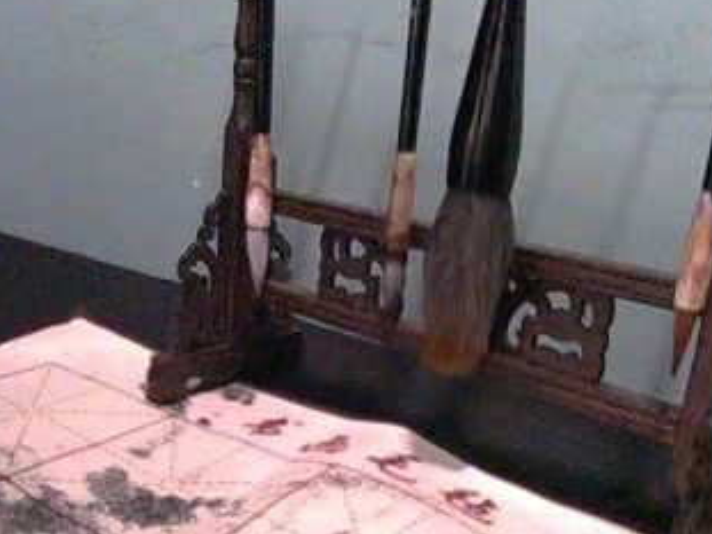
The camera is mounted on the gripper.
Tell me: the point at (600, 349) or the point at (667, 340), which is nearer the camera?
the point at (600, 349)
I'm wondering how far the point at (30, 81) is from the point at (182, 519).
about 0.509 m
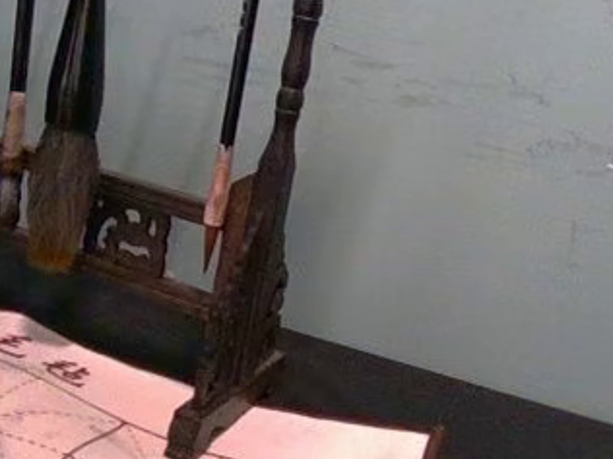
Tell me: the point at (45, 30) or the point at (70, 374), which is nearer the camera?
the point at (70, 374)
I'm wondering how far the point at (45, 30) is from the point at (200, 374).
about 0.304 m
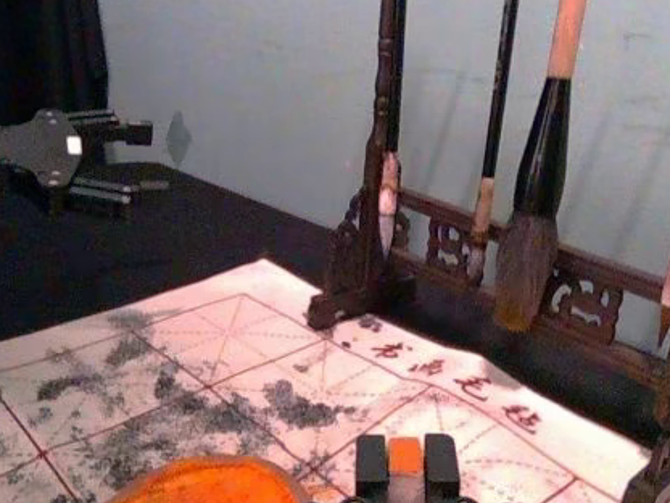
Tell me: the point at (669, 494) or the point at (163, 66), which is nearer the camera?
the point at (669, 494)
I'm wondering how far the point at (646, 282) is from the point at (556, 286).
about 0.056 m
